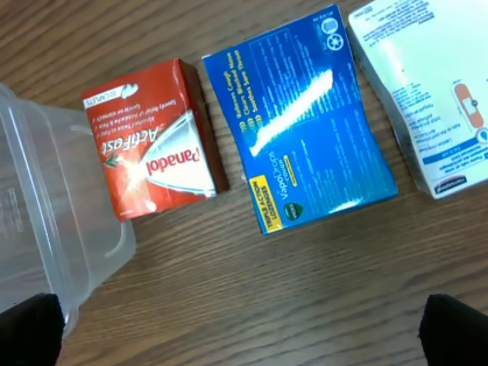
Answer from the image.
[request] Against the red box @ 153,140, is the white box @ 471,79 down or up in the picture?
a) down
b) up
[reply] b)
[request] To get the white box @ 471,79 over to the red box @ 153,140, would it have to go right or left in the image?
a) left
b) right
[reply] a)
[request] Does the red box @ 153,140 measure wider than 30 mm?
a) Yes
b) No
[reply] a)
